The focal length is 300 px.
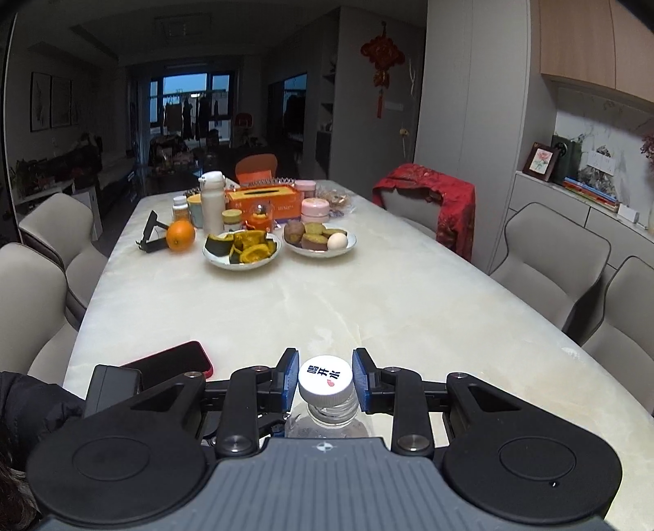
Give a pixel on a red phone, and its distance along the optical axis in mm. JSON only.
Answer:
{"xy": [180, 360], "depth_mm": 388}

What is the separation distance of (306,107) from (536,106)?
300.6 cm

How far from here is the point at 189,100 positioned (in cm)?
453.0

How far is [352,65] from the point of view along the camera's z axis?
2551 millimetres

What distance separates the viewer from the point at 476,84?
1221 millimetres

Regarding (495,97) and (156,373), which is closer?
(156,373)

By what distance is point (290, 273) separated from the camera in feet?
2.093

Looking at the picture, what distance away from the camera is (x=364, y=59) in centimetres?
254.2

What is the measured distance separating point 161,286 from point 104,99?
575.8 centimetres

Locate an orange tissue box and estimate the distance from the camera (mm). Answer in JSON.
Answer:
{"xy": [262, 200], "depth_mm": 759}

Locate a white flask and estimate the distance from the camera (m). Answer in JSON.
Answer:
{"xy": [213, 202], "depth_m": 0.717}

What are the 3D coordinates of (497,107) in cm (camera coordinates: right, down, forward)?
(86.4, -88.1, 116.1)

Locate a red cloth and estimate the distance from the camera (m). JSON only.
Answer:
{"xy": [441, 196], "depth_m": 1.188}

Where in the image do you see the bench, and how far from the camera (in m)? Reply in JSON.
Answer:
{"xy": [367, 294], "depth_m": 0.587}

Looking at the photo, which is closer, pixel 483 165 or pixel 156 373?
pixel 156 373

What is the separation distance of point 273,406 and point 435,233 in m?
1.260

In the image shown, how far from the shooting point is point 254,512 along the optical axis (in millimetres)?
40

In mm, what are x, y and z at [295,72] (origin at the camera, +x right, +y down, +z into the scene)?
(-403, -2935, 3501)

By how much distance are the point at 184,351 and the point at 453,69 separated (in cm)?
186.0

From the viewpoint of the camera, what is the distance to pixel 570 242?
85.0 centimetres

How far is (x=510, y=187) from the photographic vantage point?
1.228 m

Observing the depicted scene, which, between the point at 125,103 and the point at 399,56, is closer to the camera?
the point at 399,56
